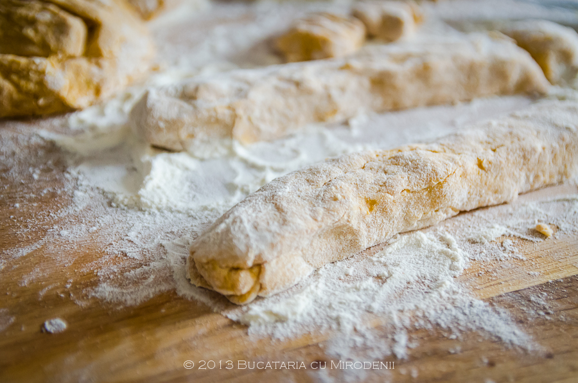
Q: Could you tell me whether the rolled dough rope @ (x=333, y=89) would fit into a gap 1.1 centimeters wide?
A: No
